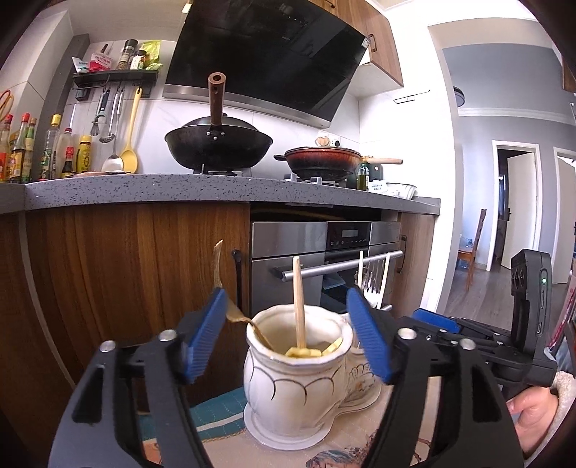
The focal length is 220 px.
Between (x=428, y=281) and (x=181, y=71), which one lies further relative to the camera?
(x=428, y=281)

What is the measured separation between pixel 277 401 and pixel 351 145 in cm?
147.0

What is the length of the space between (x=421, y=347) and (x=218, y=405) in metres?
0.26

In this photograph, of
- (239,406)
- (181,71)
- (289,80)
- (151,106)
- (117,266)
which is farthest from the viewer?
(289,80)

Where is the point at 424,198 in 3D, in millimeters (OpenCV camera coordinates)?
(760, -205, 1024)

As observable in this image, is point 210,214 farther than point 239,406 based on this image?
Yes

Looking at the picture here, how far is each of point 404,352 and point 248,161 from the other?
2.210 feet

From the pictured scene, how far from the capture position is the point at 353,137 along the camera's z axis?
1340mm

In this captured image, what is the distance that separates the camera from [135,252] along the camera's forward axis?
0.32m

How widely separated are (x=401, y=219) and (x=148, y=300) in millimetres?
832

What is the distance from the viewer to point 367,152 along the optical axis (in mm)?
1330

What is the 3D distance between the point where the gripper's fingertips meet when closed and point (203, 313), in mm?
52

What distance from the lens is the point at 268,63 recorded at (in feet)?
2.54

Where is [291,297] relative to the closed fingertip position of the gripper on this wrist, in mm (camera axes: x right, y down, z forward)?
(14, 112, 387)

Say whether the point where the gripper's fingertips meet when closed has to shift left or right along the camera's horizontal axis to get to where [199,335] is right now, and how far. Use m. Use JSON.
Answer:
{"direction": "left", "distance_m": 0.037}

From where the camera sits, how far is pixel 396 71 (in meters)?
0.95

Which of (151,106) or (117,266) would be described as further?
(151,106)

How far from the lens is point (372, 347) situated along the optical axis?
86 millimetres

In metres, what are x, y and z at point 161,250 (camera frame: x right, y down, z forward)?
(-0.215, 0.024, 0.341)

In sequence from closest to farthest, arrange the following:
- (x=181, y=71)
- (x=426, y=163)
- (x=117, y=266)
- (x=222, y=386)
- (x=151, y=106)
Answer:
(x=117, y=266)
(x=222, y=386)
(x=181, y=71)
(x=151, y=106)
(x=426, y=163)

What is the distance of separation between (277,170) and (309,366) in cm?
104.2

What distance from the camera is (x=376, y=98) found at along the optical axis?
120.1 centimetres

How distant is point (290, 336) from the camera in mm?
196

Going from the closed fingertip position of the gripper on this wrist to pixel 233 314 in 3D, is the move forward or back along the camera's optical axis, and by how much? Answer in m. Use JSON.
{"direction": "forward", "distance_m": 0.021}

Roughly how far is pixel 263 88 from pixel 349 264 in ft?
2.81

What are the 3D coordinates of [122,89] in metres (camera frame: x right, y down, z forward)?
(-0.659, -0.595, 0.561)

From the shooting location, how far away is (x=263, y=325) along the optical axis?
0.589ft
